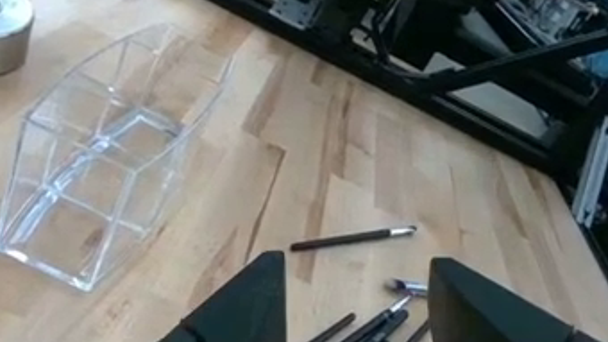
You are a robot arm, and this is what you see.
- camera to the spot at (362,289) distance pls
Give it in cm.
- About 37.6 centimetres.
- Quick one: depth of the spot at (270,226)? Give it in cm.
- Estimated at 38.8 centimetres.
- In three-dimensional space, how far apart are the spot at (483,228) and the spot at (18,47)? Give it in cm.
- Just about 39.6 centimetres.
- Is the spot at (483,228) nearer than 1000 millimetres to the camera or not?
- yes
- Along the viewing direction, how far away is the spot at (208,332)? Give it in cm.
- Close to 7.4 centimetres.
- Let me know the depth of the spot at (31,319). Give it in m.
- 0.265 metres from the camera.
